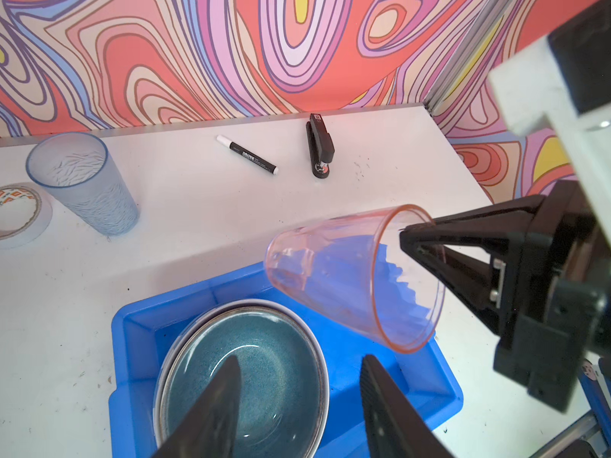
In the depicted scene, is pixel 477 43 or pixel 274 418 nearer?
pixel 274 418

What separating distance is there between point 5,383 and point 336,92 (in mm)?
754

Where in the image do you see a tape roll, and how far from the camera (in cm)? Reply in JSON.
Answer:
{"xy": [39, 221], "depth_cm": 38.4}

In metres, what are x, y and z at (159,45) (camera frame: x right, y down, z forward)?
(-0.256, -0.301, 0.439)

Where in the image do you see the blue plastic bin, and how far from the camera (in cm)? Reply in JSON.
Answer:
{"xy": [131, 329], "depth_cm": 29.4}

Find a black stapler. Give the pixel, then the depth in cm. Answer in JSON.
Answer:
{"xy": [319, 146], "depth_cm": 52.1}

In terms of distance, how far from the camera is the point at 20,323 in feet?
1.119

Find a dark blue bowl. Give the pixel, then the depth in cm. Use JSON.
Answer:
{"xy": [262, 341], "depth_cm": 29.8}

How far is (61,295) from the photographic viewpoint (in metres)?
0.364

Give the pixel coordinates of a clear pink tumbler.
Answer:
(348,273)

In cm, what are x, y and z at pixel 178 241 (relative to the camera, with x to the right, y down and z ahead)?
(-21.5, 1.9, 43.2)

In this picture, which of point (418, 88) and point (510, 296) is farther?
point (418, 88)

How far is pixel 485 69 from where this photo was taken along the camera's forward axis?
63.8 cm

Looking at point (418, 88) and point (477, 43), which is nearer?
point (477, 43)

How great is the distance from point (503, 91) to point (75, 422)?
49.8 centimetres

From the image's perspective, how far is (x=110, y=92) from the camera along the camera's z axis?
46.9 centimetres

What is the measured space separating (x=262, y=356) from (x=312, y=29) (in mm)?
557

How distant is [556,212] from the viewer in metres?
0.127

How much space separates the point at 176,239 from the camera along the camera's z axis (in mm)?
432

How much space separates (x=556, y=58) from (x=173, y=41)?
0.538m

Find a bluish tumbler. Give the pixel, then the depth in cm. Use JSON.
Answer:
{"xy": [87, 187], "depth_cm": 30.6}

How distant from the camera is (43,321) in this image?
346 millimetres

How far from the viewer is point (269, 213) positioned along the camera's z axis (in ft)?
1.606
